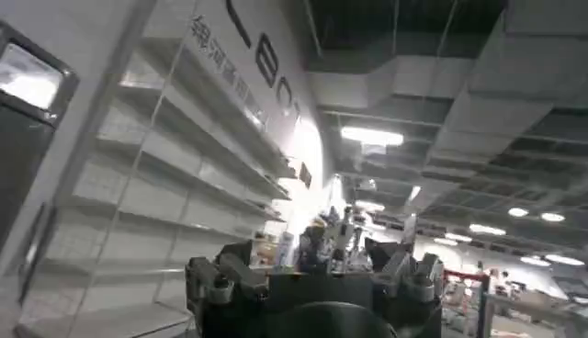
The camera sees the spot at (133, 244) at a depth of 1.97 meters.
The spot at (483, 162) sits 6.87 meters from the camera.
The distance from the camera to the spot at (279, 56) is 4.15 meters.
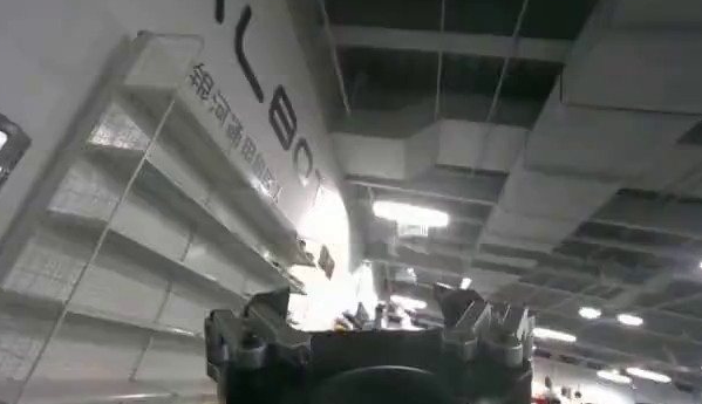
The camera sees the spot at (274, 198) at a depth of 3.96 meters.
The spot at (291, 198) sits 4.43 meters from the camera.
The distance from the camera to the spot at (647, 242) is 6.41 meters.
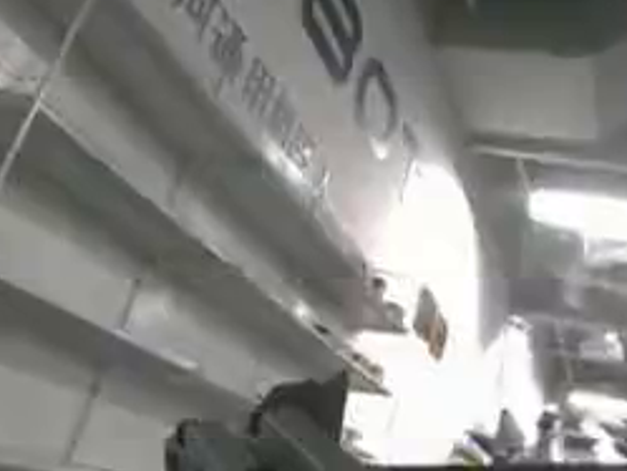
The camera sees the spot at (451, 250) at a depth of 6.73 meters.
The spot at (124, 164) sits 2.59 meters from the camera.
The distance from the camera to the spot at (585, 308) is 9.16 meters.
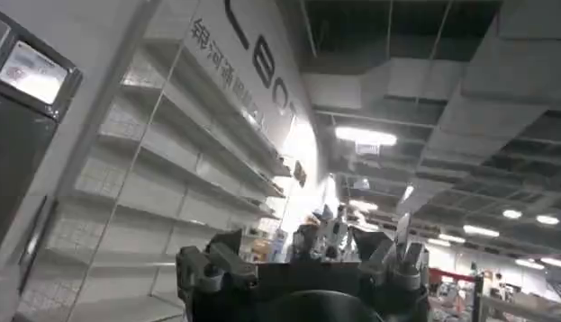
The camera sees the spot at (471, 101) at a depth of 4.76 meters.
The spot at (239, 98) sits 3.34 meters from the camera.
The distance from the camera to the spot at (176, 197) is 2.43 meters.
